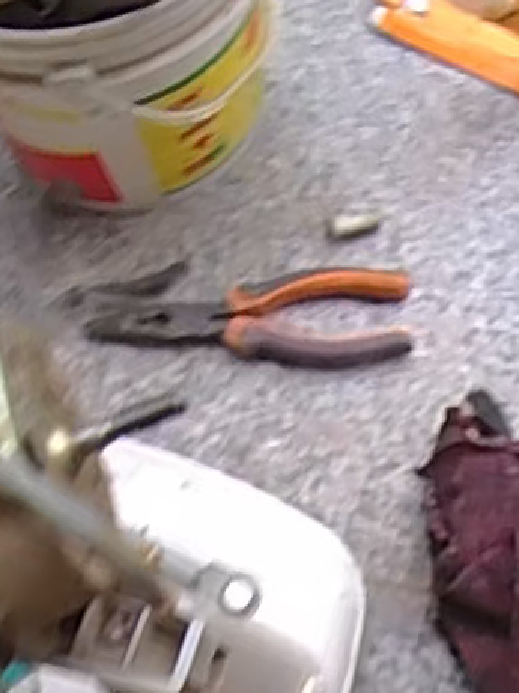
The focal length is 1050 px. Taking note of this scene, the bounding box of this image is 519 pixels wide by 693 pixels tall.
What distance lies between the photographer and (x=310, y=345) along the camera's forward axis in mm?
588

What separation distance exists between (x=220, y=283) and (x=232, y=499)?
137mm

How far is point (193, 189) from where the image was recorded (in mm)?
636

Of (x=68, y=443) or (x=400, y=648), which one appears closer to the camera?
(x=68, y=443)

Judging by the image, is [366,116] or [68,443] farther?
[366,116]

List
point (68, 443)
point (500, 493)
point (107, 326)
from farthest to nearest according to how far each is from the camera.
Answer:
point (107, 326)
point (500, 493)
point (68, 443)

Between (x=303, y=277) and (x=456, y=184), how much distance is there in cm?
11.6

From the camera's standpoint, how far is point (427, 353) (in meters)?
0.59

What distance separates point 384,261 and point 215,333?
107 millimetres

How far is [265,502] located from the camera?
0.54 meters

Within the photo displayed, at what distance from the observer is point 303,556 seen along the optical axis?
1.718ft

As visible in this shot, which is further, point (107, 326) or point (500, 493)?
point (107, 326)

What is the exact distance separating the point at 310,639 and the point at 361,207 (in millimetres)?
249

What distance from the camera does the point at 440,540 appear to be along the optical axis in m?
0.53

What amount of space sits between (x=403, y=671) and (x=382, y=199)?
261mm

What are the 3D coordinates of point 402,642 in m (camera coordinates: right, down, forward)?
(0.070, 0.145, 0.540)

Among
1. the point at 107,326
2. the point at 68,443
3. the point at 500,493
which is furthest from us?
the point at 107,326

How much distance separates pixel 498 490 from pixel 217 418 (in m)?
0.16

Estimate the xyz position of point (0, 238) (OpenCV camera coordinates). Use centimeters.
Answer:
(-15.7, -6.5, 63.2)

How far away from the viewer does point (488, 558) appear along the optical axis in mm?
509

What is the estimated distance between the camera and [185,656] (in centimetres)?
31.0

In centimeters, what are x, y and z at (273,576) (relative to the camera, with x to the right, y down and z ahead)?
(0.6, 10.8, 51.4)

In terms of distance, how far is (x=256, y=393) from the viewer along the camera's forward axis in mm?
591
